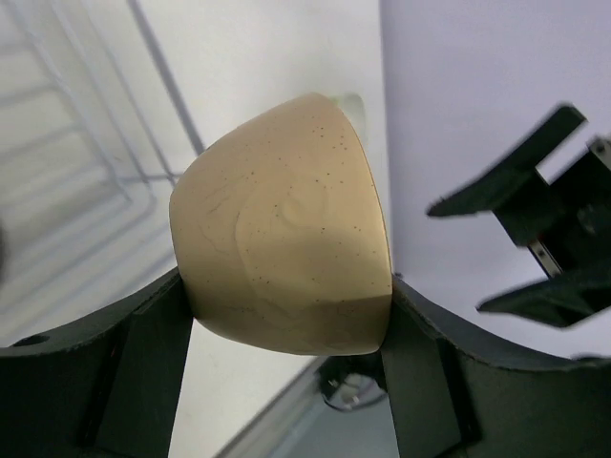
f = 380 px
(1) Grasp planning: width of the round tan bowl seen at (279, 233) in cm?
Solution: About 6.9 cm.
